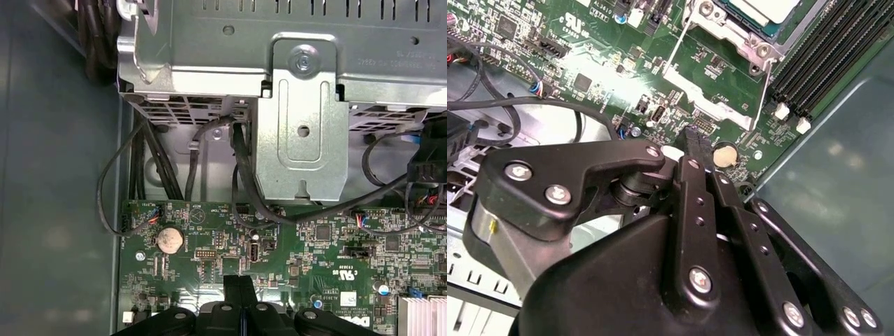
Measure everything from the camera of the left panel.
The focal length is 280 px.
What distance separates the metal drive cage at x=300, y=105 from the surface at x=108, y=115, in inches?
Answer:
5.1
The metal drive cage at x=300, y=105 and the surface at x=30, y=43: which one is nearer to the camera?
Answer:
surface at x=30, y=43
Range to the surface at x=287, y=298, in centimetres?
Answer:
22.1
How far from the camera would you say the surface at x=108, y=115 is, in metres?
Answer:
0.193
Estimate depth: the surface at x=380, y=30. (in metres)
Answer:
0.145
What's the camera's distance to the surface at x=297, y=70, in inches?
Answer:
5.7
